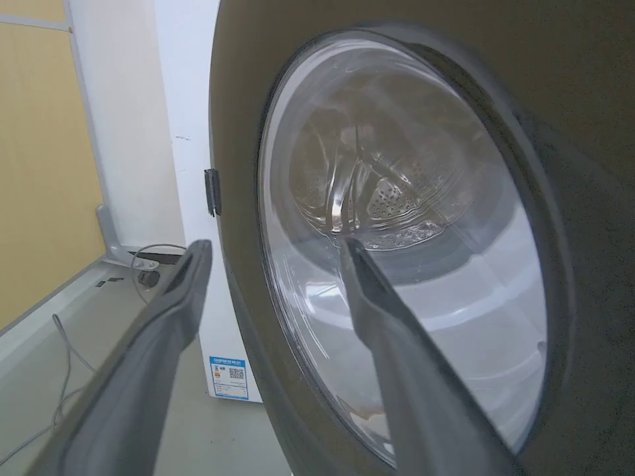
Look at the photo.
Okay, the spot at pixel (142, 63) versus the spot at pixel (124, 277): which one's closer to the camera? the spot at pixel (142, 63)
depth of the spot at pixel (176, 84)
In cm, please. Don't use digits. thirty-eight centimetres
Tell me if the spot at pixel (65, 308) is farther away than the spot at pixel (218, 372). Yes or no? yes
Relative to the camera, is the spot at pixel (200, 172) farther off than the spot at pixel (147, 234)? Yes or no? no
